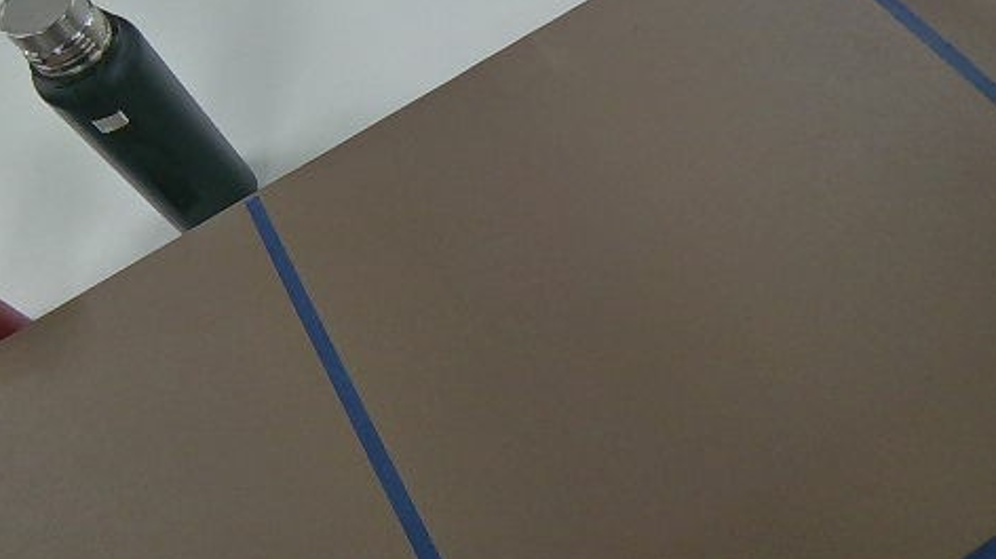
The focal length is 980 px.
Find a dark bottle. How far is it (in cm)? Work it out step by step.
Position in the image: (98, 72)
Opposite edges: (86, 138), (162, 62)
Size in the image = √((162 − 86)² + (138 − 62)²) = 107 px
Real size ≈ 6.5 cm
Distance from the camera = focal length × real size ÷ size in the image = 980 × 6.5 ÷ 107 = 59.5 cm
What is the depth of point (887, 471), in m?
0.474
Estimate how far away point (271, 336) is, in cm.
57.1
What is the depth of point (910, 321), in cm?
50.8
